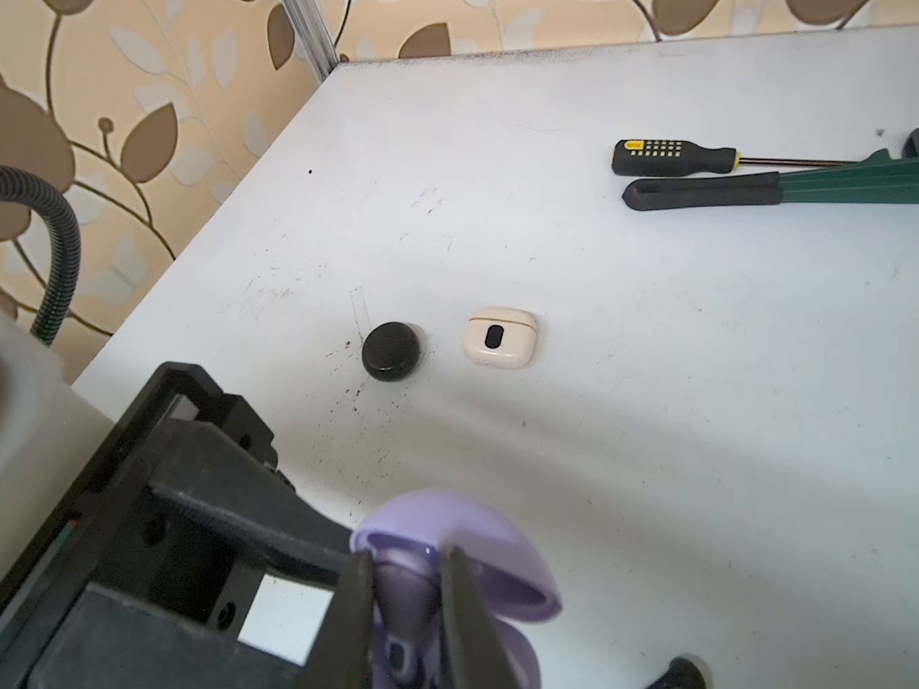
Which piece, left or right, would the lid land in if the picture were sliced top to bottom at a point between the lid and the black earbud at column 677, row 681? left
From the camera's view, a person staring at the black earbud at column 677, row 681 hears 'look at the lavender earbud at column 403, row 597'. Which way do they turn, right or left? left
